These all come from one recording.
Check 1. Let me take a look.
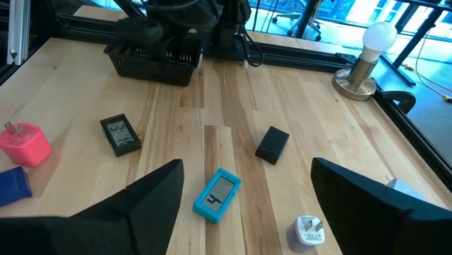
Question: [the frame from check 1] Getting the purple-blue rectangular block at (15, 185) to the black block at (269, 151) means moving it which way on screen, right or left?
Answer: Right.

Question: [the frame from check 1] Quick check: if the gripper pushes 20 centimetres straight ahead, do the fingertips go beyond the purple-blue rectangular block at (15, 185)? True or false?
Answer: True.

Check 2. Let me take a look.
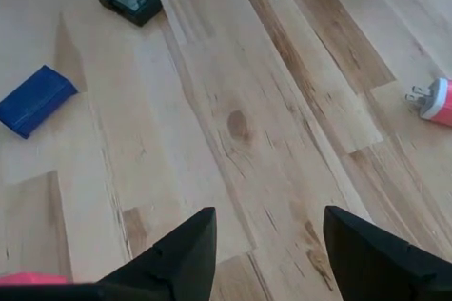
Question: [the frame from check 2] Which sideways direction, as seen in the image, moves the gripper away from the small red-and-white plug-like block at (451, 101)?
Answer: Left.

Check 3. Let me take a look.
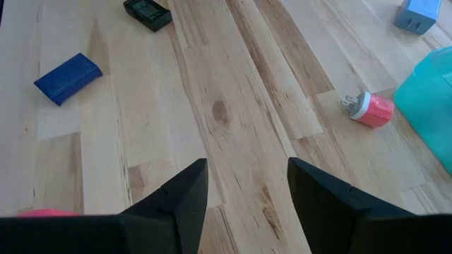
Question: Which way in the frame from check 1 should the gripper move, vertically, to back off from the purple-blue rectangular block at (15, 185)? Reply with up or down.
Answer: Up.

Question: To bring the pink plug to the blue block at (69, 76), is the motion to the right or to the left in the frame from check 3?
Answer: Left.

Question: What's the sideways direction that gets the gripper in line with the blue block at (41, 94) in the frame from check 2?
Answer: Left.

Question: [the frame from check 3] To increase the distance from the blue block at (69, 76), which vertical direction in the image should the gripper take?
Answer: Down.

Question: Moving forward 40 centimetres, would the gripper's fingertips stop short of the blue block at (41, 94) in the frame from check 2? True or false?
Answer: False.

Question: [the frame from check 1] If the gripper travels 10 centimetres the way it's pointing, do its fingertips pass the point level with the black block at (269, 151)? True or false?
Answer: False.

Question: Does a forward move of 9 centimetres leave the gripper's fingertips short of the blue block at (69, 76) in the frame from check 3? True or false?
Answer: True.

